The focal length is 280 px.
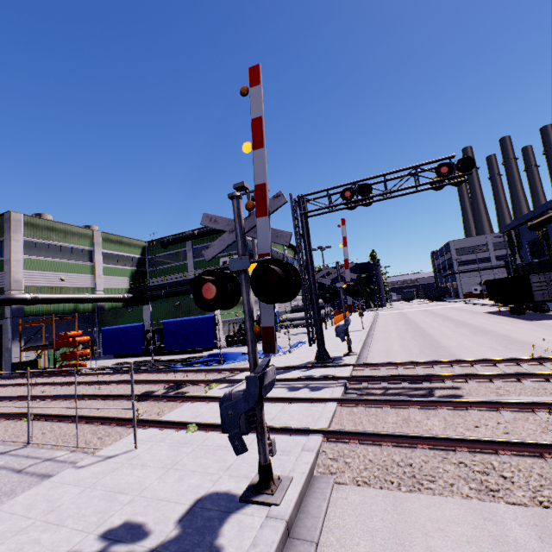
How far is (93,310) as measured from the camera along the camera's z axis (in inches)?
1262

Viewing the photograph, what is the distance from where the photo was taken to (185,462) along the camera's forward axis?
580 cm

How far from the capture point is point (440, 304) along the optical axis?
5597cm

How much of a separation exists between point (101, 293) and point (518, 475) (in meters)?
37.9

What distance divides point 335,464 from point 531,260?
44740 mm

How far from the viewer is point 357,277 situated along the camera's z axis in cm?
7131

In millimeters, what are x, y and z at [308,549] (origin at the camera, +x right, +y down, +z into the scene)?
(424, 3589, 3617)

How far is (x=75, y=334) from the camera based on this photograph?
72.7 feet

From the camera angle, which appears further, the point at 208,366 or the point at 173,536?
the point at 208,366

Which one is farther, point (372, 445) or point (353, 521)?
point (372, 445)

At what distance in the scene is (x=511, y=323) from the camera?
817 inches

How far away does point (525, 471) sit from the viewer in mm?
4531

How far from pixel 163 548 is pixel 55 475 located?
13.0ft

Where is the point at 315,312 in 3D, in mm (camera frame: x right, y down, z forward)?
(2026, 1893, 14250)

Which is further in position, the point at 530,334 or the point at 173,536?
the point at 530,334

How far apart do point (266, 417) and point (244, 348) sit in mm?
16304

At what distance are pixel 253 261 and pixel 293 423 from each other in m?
4.74

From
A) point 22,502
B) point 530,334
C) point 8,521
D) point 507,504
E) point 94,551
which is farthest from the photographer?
point 530,334

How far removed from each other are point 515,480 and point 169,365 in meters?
17.8

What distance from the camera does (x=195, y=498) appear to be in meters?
4.60

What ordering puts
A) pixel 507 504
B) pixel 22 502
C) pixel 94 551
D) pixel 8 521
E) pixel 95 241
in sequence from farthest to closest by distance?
1. pixel 95 241
2. pixel 22 502
3. pixel 8 521
4. pixel 507 504
5. pixel 94 551

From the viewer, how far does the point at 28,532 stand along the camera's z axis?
428 centimetres

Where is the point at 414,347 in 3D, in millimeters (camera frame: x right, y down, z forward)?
(8213, 4222, 16375)
